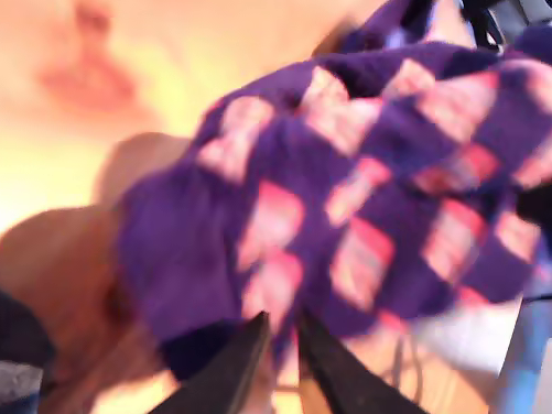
The z-distance from the camera to pixel (494, 95) is 137mm.
The estimated depth of pixel (69, 82) from the camera is 188mm.
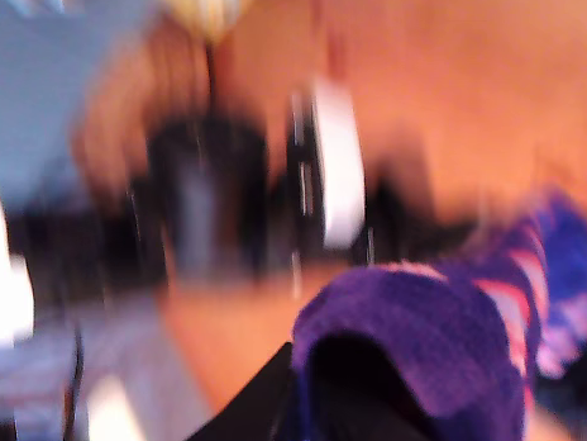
The z-distance from the camera to pixel (371, 233) is 338mm.
The estimated depth of pixel (275, 47) from the camera is 584mm.
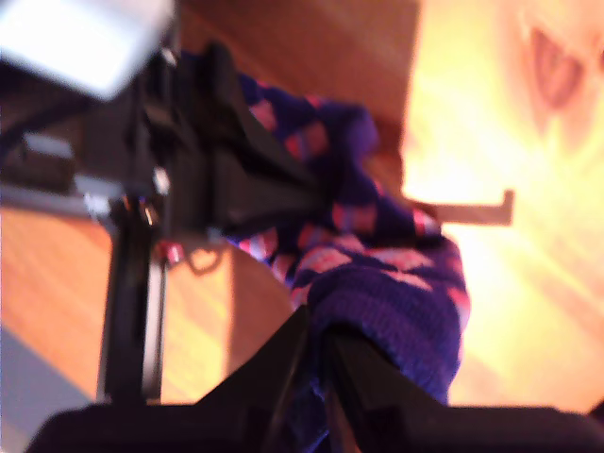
The z-distance from the camera to pixel (338, 57) is 213mm.
The estimated depth of pixel (341, 58) from the camera is 213mm.
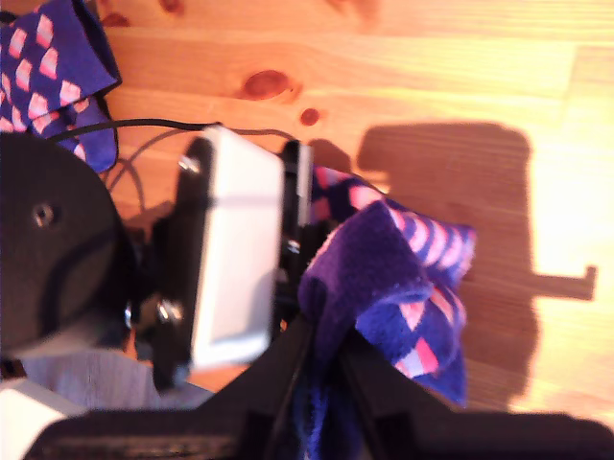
The z-distance from the camera to pixel (40, 63) is 341mm.
The estimated depth of pixel (496, 65) from the camera is 251mm.
